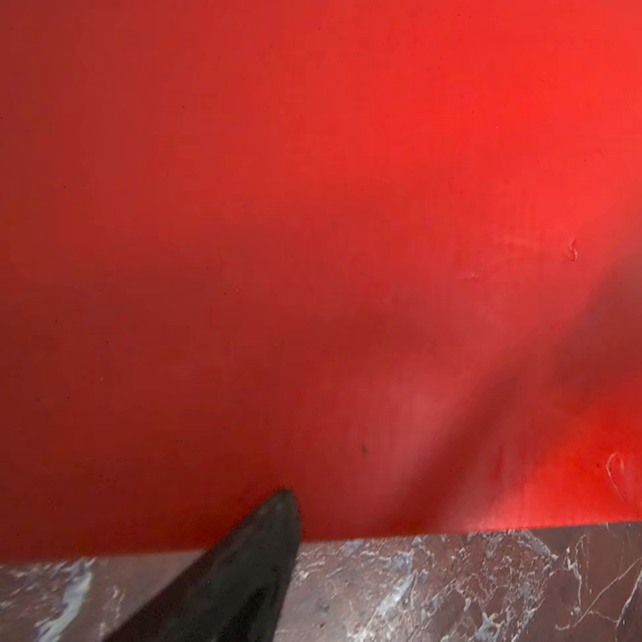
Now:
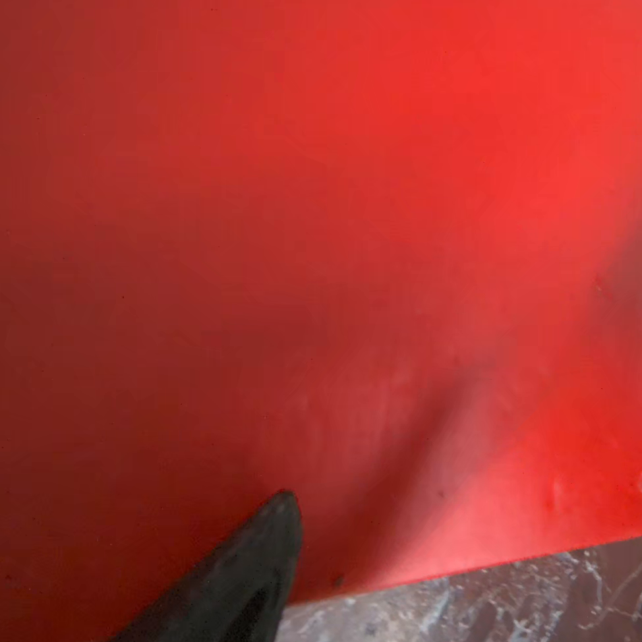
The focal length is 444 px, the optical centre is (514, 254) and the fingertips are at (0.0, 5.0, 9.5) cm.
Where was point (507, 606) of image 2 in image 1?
[476, 596]
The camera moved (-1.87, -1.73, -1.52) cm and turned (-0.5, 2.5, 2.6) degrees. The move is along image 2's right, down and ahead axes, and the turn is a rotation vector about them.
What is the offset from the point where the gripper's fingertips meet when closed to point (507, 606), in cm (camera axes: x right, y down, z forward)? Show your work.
Same point in image 1: (476, 596)
Lens distortion: small
Corrected for the turn = (476, 596) rotated by (0.5, -2.5, -2.6) degrees = (472, 593)
Parallax in x = 472 - 507 = -35 px
Pixels from centre = 472 - 514 = -42 px
Depth = (focal length * move right - pixels from centre * move ahead) / parallax = (444 * (-1.87) - (-42) * (-1.52)) / (-35) = (-830.28 - 63.84) / (-35) = -894.12 / (-35) = 25.5 cm
Right of the camera: about -0.4 cm
Down from the camera: about 18.9 cm
Offset = (right, down, depth) - fingertips = (-0.4, 18.9, 25.5) - (0.0, 5.0, 9.5) = (-0.4, 13.9, 16.0) cm
Between the fingers? no
